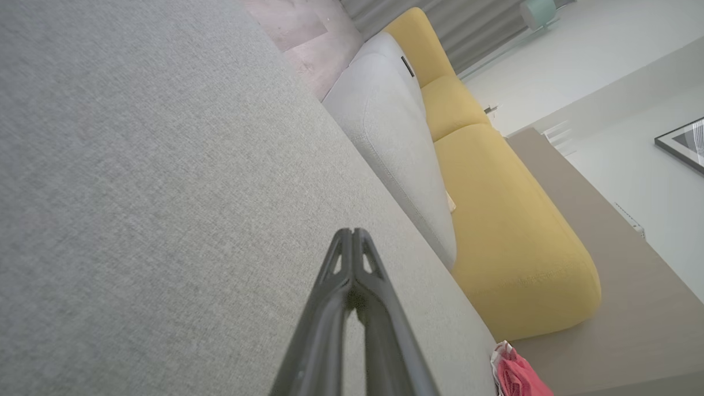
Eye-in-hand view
Query: I need to know which of the spot at pixel (x=621, y=63) and the spot at pixel (x=514, y=70) is farther from the camera. Return JSON.
Result: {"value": "spot at pixel (x=514, y=70)"}
Query: I need to know which of the spot at pixel (x=294, y=172) and the spot at pixel (x=132, y=161) is farther from the camera. Return JSON.
Result: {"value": "spot at pixel (x=294, y=172)"}
Query: I need to know which of the spot at pixel (x=562, y=65) and the spot at pixel (x=303, y=143) is farther from the camera. Return JSON.
Result: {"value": "spot at pixel (x=562, y=65)"}
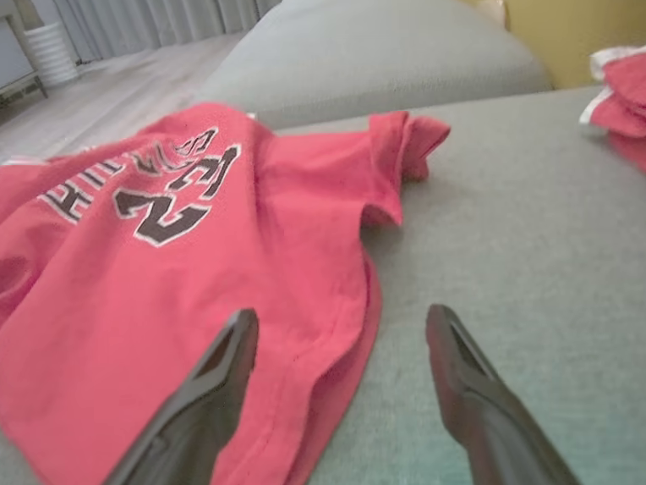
Query: I need to know which of the spot at pixel (x=117, y=279) and the spot at pixel (x=72, y=449) is farther from the camera. Return JSON.
Result: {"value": "spot at pixel (x=117, y=279)"}
Query: I need to know which of the spot at pixel (x=265, y=396) and the spot at pixel (x=53, y=273) is farther from the camera. Return JSON.
Result: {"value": "spot at pixel (x=53, y=273)"}
Query: I need to know which of the spot at pixel (x=632, y=192) and the spot at pixel (x=112, y=103) is farther from the camera. Return JSON.
Result: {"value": "spot at pixel (x=112, y=103)"}
